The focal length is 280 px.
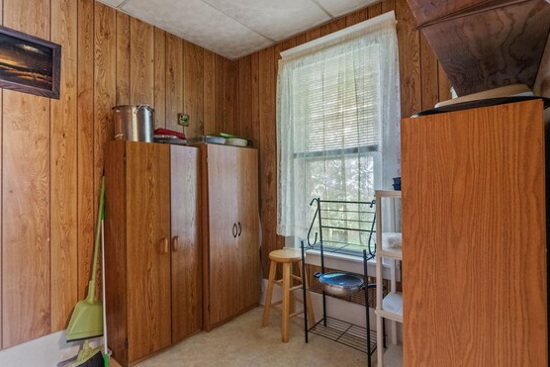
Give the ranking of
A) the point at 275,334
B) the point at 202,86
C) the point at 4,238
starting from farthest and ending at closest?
the point at 202,86 > the point at 275,334 > the point at 4,238

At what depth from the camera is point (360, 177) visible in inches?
91.1

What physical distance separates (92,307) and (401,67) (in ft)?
9.44

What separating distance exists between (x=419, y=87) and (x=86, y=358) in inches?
119

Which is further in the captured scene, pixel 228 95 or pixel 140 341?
pixel 228 95

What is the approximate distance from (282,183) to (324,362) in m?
1.51

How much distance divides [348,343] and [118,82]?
2.76 metres

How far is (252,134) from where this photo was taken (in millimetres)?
3088

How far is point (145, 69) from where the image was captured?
8.11ft

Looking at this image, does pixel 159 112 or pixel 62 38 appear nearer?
pixel 62 38

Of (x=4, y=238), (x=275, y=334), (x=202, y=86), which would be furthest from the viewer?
(x=202, y=86)

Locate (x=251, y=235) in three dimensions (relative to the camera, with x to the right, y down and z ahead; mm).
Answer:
(-232, 520, 2800)

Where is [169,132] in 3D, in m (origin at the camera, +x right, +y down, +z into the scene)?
(-0.86, -0.42, 2.32)

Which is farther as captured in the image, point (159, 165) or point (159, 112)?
point (159, 112)

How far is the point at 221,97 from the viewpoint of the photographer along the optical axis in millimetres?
3139

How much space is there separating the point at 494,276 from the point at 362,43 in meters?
2.07

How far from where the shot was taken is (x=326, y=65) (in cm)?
250

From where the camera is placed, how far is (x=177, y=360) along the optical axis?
2.01 m

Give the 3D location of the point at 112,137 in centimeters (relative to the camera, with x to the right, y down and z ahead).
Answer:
(-128, -36, 223)

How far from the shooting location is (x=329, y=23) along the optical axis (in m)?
2.51

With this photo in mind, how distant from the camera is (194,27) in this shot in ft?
8.40

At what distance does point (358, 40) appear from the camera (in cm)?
232

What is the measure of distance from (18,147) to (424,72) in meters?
2.80
